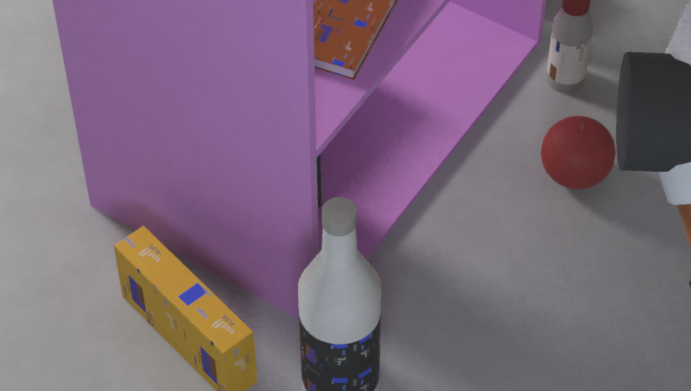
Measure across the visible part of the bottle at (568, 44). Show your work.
Physical size ≈ 4.4 cm
Endpoints: (550, 42), (589, 48)
Size in pixels = sqrt((589 - 550)^2 + (48 - 42)^2) = 39 px
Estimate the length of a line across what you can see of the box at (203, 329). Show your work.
Physical size ≈ 19.5 cm
Endpoints: (117, 243), (256, 382)
Size in pixels = sqrt((256 - 117)^2 + (382 - 243)^2) = 197 px
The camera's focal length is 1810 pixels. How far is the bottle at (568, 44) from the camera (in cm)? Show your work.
Distance from the camera = focal length * physical size / size in pixels = 1810 * 4.4 / 39 = 204.2 cm
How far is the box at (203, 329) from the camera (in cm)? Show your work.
Distance from the camera = focal length * physical size / size in pixels = 1810 * 19.5 / 197 = 179.2 cm
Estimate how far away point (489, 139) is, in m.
2.000
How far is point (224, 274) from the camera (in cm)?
187.8
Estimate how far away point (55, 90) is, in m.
2.046
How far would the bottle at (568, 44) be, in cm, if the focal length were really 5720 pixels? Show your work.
Distance from the camera = focal length * physical size / size in pixels = 5720 * 4.4 / 39 = 645.3 cm
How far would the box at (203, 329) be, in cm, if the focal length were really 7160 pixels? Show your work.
Distance from the camera = focal length * physical size / size in pixels = 7160 * 19.5 / 197 = 708.7 cm
